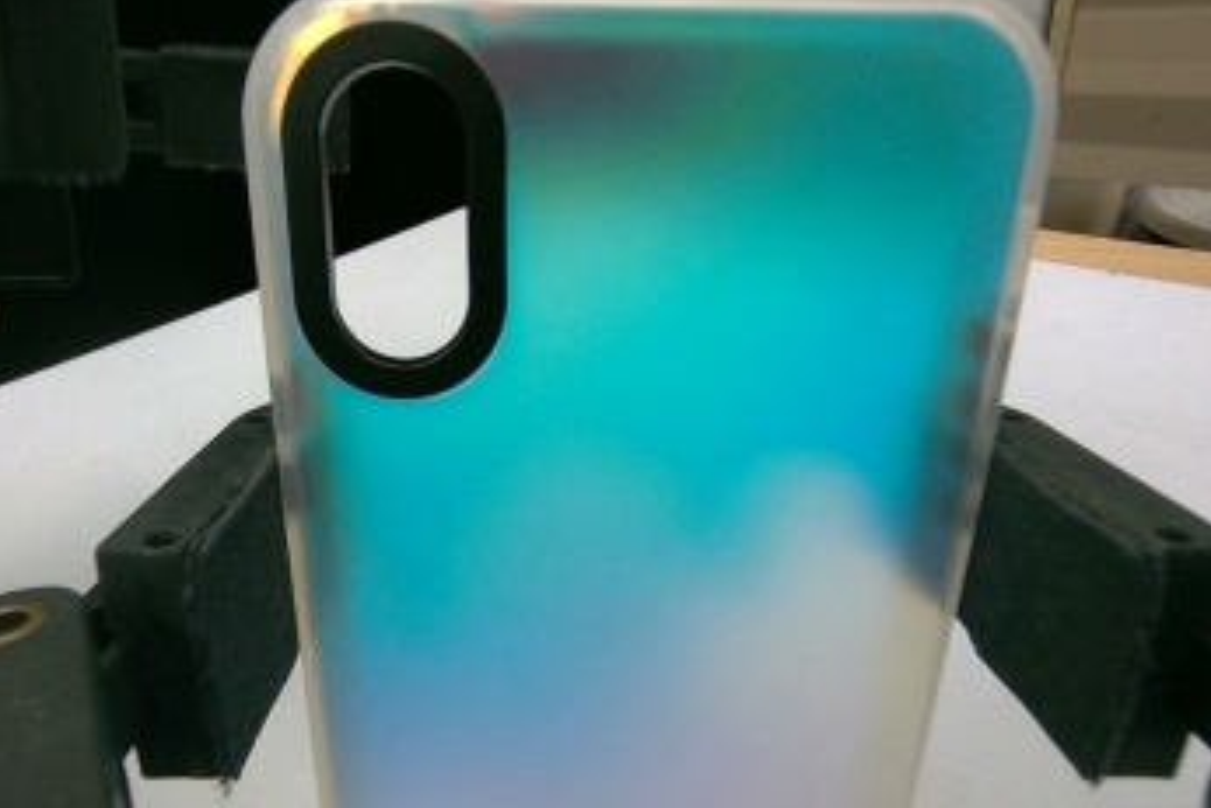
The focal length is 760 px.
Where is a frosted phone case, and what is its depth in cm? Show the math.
Location: (628, 508)
Endpoints: (274, 393), (995, 393)
Apparent size = 995 - 274 = 721 px
Actual size: about 6.6 cm
Depth = focal length * actual size / apparent size = 760 * 6.6 / 721 = 7.0 cm
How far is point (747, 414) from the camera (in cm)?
7.0
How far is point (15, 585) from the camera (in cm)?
26.4
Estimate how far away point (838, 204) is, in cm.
6.4
